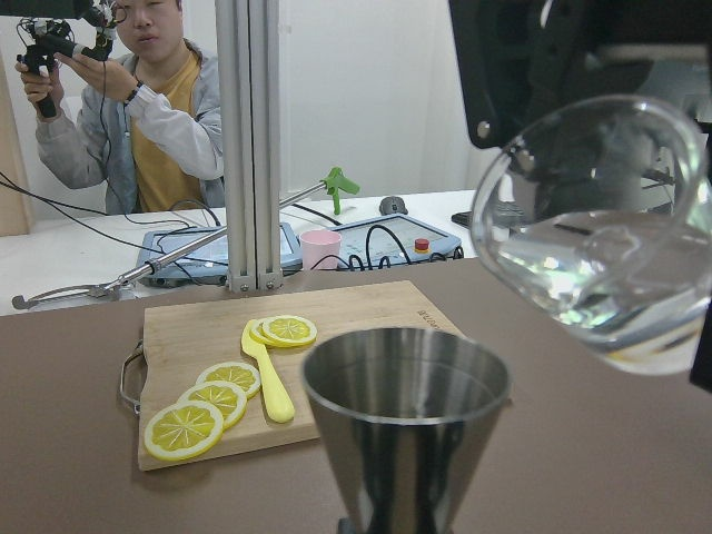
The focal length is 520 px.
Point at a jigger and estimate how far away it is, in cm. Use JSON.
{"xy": [406, 401], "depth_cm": 16.7}
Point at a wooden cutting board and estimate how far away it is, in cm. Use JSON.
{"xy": [189, 338], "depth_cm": 53.0}
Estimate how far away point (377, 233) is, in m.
1.12
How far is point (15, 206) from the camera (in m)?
1.08
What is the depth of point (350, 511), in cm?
14.8
